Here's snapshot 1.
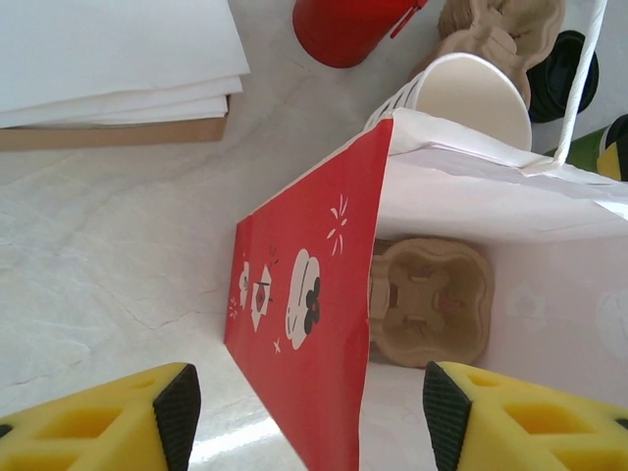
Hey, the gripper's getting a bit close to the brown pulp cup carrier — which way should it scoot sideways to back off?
left
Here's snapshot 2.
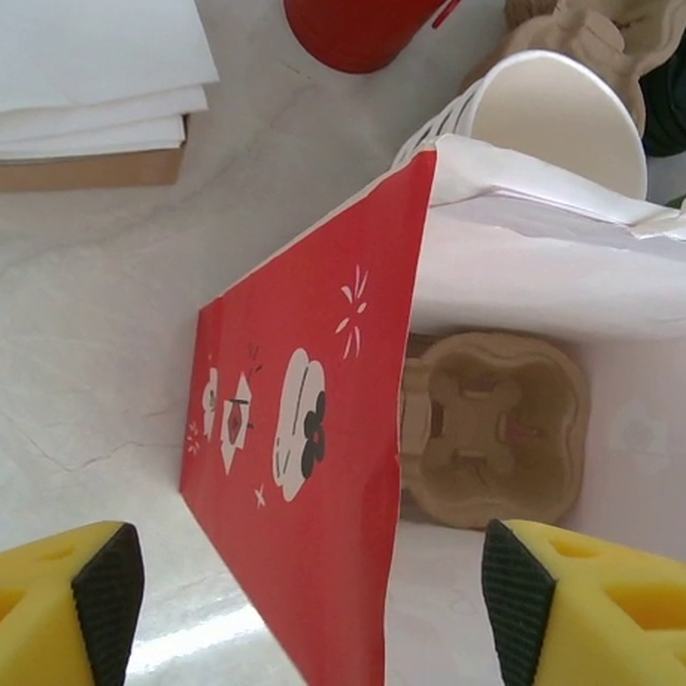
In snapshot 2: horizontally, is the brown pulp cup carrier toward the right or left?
right
